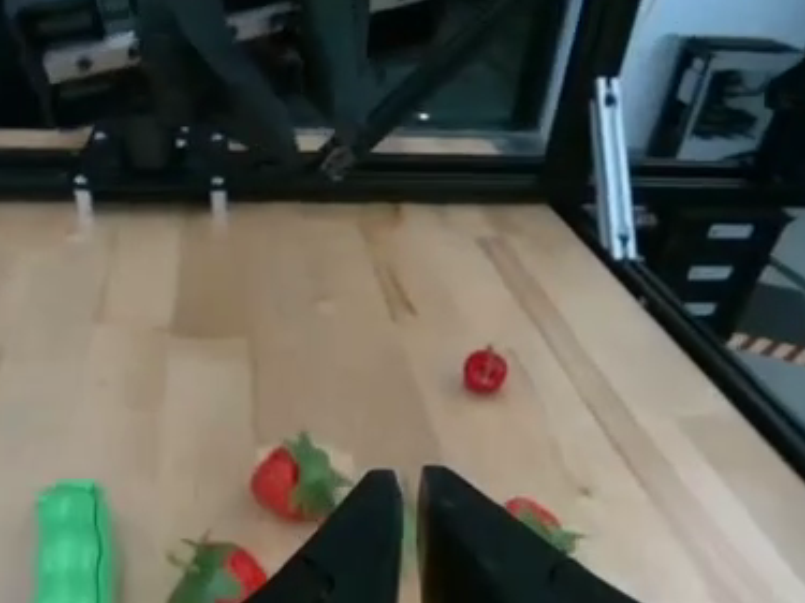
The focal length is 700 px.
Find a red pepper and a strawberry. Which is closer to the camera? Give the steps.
Red pepper: at (486, 365), depth: about 39.4 cm
Strawberry: at (299, 483), depth: about 29.7 cm
Comparison: 29.7 < 39.4
Answer: strawberry
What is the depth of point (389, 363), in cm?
41.6
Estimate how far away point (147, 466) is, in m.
0.333
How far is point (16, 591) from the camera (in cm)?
27.2
